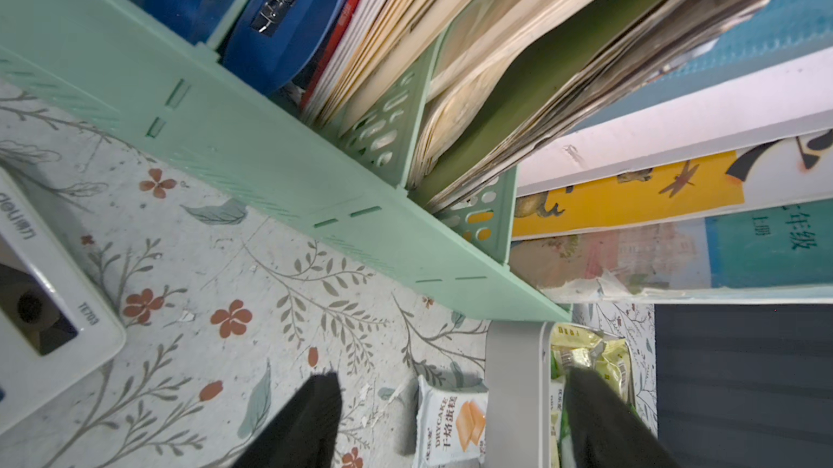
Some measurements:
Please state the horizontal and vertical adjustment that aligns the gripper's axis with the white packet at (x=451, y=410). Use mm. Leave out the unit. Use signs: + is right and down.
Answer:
2, 153
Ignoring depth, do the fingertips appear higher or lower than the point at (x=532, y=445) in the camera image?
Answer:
Higher
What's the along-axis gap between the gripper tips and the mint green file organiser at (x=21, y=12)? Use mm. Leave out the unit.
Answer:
49
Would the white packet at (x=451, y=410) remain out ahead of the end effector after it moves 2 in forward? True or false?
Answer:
True
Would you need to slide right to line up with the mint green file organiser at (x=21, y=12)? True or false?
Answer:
False
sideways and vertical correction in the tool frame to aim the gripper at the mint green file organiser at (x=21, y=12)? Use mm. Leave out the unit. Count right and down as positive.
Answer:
-120, -82
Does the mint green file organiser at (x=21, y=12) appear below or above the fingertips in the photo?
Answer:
Above
